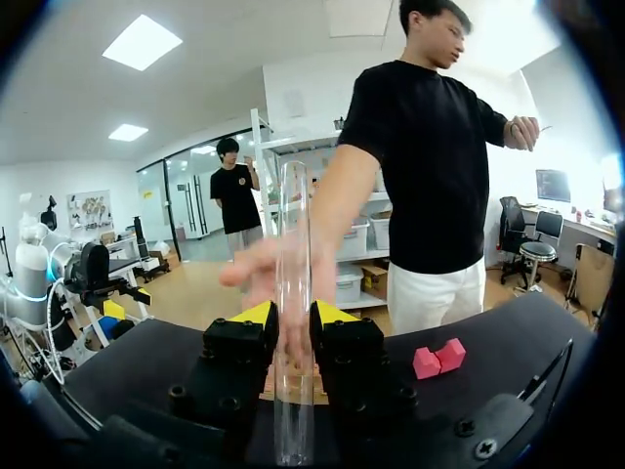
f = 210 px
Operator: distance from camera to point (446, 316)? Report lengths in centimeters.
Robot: 46.5 centimeters
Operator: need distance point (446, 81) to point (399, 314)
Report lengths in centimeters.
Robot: 63.5 centimeters
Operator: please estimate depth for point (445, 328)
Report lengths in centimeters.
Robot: 31.5 centimeters
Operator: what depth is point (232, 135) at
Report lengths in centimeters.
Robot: 326.6 centimeters
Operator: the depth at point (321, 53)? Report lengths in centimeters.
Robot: 161.8 centimeters
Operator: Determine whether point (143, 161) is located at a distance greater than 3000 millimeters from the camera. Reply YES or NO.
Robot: YES
